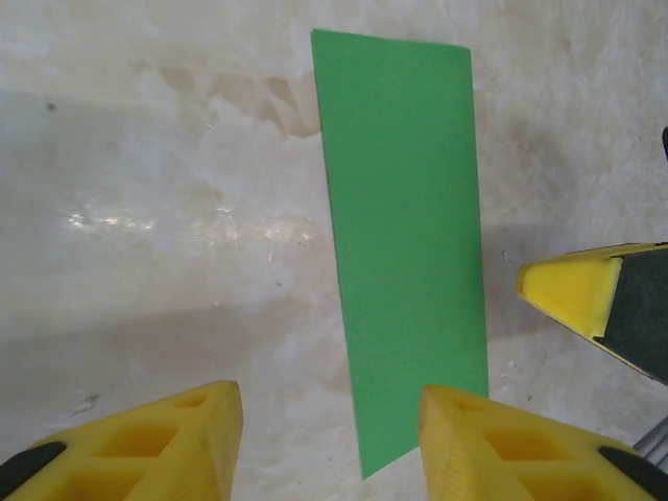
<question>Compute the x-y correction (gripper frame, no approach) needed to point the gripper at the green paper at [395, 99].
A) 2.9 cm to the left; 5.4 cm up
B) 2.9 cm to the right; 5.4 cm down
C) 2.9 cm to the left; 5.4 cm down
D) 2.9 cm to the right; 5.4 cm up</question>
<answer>D</answer>
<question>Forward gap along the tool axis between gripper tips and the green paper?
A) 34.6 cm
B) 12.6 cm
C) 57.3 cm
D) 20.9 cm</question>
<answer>B</answer>
